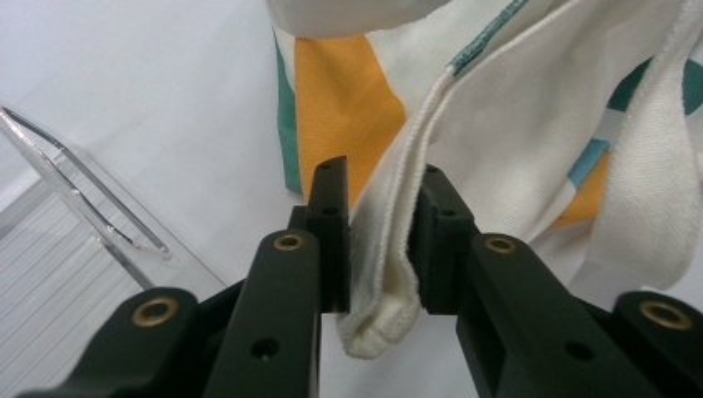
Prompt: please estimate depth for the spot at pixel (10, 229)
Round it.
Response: 7 in

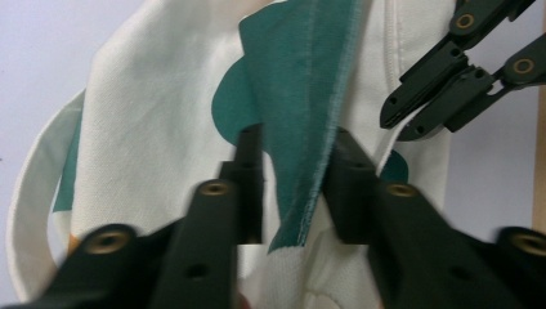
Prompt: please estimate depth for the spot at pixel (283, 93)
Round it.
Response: 4 in

